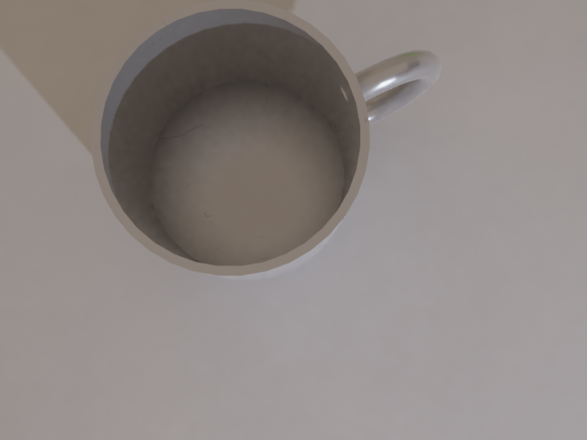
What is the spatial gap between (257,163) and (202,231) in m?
0.037

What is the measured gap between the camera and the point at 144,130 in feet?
1.327

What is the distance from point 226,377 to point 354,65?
0.470 ft

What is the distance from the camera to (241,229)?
0.436 m

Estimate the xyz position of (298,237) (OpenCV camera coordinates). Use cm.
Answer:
(0.2, 0.8, 43.6)

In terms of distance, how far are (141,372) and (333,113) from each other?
136 mm

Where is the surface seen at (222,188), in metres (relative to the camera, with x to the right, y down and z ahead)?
(-0.030, -0.013, 0.437)

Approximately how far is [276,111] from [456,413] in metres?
0.148

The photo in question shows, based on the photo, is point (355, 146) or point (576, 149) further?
point (576, 149)

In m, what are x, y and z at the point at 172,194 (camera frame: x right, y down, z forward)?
(-0.051, -0.011, 0.437)

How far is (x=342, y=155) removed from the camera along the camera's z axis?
433 millimetres

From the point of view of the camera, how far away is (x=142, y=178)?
41.8 cm

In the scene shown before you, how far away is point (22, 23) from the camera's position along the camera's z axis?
0.447m

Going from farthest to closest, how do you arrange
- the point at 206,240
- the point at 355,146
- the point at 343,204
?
the point at 206,240
the point at 355,146
the point at 343,204

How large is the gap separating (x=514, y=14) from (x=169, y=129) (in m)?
0.156

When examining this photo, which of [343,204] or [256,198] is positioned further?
[256,198]

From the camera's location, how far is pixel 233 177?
17.23 inches

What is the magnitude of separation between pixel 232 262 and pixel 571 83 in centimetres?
16.4

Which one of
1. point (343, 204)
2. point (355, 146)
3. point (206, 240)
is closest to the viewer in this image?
point (343, 204)

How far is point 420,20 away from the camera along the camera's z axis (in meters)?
0.447

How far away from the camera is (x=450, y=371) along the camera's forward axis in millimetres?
436

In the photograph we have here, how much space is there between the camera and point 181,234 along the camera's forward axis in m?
0.436
